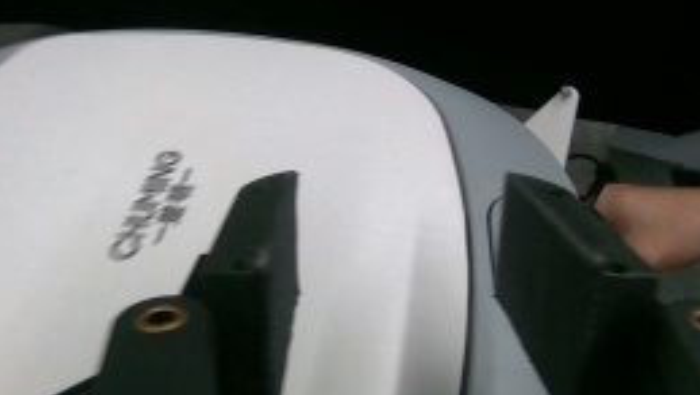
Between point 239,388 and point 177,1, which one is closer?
point 239,388

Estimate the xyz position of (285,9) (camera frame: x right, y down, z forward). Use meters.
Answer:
(-0.142, -0.411, 1.272)

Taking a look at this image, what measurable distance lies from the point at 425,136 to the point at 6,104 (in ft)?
0.414

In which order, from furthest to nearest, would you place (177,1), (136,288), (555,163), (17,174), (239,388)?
(177,1) → (555,163) → (17,174) → (136,288) → (239,388)

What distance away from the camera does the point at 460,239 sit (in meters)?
0.149

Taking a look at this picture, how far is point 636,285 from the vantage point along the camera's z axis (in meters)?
0.071

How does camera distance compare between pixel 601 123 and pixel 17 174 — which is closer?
pixel 17 174

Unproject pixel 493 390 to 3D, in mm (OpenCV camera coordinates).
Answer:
(30, 40, 122)

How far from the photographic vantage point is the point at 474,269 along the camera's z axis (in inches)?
5.62

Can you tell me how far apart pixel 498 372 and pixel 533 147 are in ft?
0.274

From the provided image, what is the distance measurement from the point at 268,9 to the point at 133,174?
47.28 inches

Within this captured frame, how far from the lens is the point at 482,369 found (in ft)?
0.410

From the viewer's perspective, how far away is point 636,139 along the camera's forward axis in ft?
4.660

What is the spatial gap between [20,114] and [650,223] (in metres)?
0.360

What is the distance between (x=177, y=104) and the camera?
0.591 ft

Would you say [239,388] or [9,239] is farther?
[9,239]

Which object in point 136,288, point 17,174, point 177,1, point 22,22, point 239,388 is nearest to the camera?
point 239,388

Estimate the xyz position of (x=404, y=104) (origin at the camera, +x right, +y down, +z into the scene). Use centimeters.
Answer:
(1.7, -3.0, 18.7)

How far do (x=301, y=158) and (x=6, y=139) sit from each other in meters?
0.084

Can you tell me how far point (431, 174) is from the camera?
16.5cm

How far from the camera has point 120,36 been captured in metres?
0.204

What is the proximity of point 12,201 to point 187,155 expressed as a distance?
46 millimetres

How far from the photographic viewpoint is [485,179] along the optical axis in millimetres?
165
